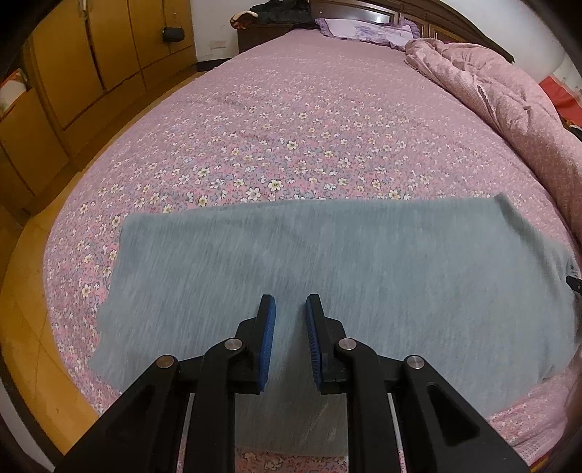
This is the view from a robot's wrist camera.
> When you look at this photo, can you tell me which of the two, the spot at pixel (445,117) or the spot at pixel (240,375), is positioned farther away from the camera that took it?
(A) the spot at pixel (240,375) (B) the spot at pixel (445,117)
(B)
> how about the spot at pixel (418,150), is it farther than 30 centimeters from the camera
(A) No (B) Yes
(A)
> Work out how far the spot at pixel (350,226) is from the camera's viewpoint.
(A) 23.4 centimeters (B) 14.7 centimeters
(B)
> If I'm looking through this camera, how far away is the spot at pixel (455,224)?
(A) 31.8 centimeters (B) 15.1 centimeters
(B)
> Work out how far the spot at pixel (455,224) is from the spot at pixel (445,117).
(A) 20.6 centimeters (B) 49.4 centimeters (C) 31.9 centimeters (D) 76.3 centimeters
(C)
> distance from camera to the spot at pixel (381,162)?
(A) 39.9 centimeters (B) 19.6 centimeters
(B)
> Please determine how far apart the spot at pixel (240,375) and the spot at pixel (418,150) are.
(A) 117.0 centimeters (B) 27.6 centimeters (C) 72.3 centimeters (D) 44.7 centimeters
(B)
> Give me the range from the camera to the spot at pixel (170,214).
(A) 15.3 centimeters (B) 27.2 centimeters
(A)
